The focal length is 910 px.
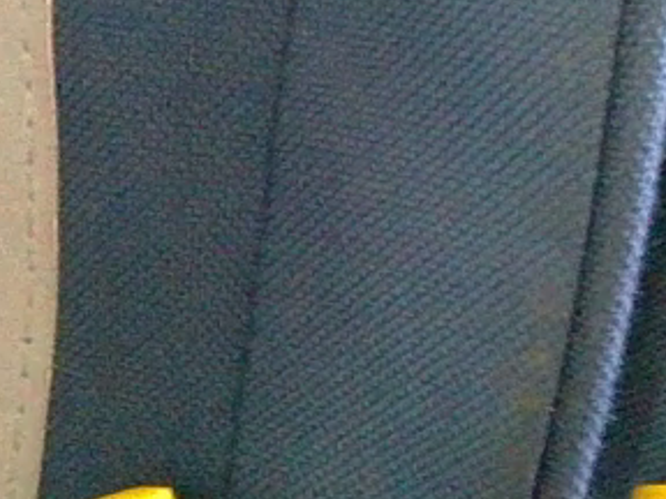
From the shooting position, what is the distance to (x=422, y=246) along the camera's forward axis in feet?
0.28

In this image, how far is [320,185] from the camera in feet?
0.29

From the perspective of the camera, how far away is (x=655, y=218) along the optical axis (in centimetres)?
9.0

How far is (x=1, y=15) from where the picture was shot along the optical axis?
91 millimetres

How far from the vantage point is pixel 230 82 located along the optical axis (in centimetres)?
8.9

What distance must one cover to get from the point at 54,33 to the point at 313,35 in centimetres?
2.6

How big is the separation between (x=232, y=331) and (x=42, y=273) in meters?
0.02

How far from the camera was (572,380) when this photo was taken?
8.6 cm

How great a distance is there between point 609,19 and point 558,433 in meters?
0.04

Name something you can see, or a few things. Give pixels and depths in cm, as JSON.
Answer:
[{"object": "large dark navy fabric backpack", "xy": [438, 107], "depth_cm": 8.2}]

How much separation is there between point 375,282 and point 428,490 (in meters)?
0.02

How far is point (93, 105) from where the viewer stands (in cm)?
9.2

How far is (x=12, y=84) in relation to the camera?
0.09m

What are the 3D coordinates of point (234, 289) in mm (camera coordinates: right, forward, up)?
(-10, 93, -4)

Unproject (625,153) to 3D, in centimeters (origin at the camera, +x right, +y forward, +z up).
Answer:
(2.6, 8.0, 0.9)
